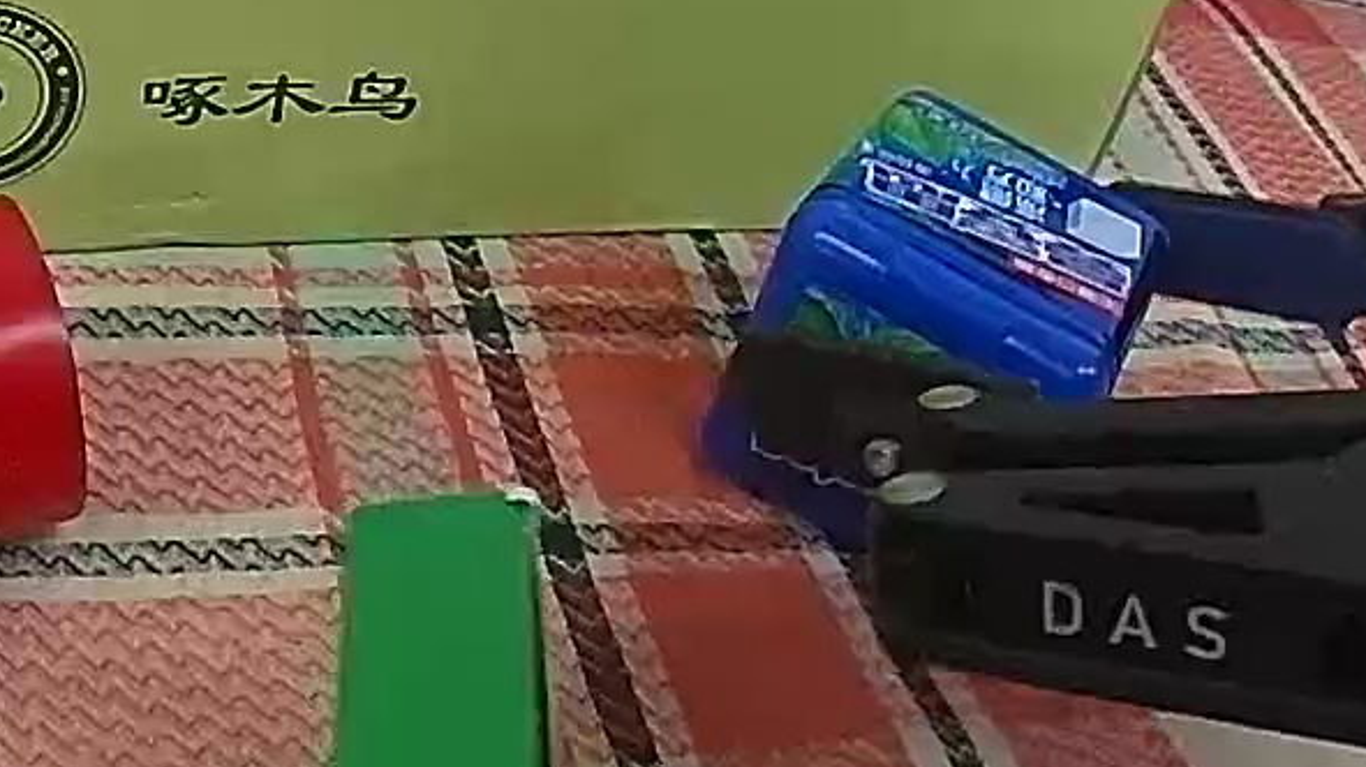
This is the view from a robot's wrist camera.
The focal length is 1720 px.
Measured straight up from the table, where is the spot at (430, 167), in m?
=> It's 0.016 m up.
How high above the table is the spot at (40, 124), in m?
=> Its height is 0.027 m.
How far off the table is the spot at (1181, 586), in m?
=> Its height is 0.080 m.
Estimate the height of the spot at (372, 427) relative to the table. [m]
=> Its height is 0.000 m.
